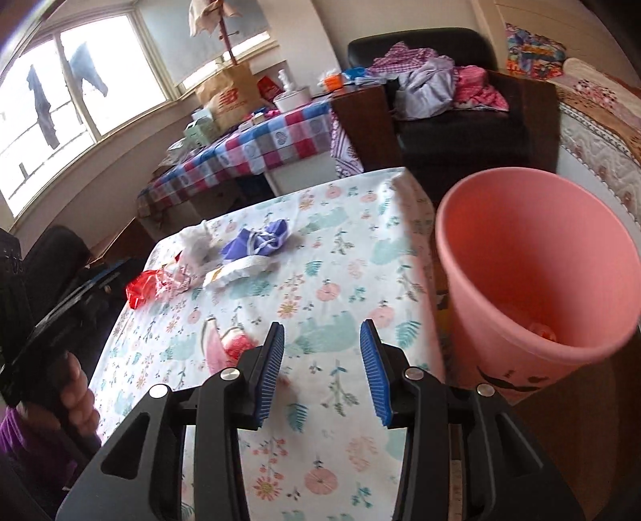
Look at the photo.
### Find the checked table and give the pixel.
(257, 144)

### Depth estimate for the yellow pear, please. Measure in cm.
yellow pear not visible

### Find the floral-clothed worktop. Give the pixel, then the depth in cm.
(341, 257), 25.8 cm

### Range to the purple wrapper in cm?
29.8

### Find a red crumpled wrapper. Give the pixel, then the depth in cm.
(144, 287), 33.6 cm

